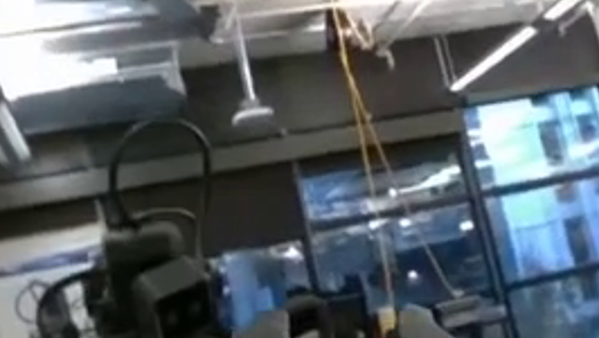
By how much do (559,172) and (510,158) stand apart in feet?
1.311

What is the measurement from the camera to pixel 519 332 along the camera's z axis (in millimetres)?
5099

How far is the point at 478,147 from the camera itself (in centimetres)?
542.9

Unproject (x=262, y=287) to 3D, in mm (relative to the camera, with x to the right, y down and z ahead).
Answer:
(-245, 785, 4811)

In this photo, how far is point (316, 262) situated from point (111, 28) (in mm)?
2028

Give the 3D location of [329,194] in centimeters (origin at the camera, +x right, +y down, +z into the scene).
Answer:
(21.0, 18.5, 509.3)

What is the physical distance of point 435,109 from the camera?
5454 mm

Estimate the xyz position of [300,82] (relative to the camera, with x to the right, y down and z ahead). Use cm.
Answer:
(0.7, -60.8, 528.8)

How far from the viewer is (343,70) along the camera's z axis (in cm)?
537.3

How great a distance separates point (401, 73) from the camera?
5.481 metres

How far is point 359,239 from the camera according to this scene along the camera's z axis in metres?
5.050

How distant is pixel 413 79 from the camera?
17.998 feet

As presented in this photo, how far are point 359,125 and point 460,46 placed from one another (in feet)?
3.420

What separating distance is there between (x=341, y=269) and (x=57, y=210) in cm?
191.7

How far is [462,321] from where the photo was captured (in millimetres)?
4927

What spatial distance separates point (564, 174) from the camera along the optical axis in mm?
5508

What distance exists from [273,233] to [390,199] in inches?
34.53

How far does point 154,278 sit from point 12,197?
4.547 metres
